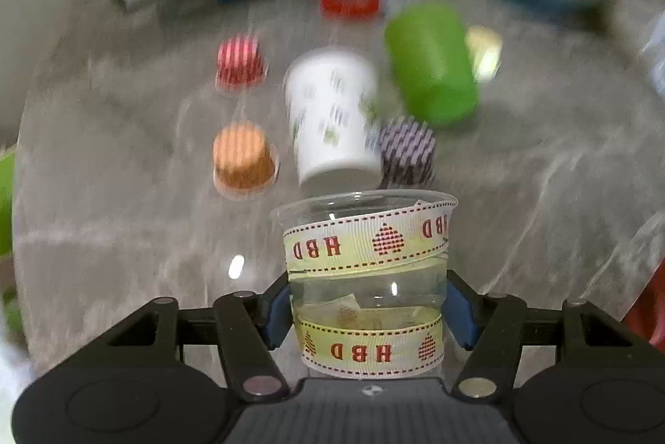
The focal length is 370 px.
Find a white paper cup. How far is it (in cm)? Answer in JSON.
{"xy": [329, 85], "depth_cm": 22.0}
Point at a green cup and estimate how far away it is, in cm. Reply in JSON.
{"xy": [427, 38], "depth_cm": 26.4}
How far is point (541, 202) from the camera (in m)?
0.264
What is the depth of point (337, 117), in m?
0.213
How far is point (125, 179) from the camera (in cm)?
24.3
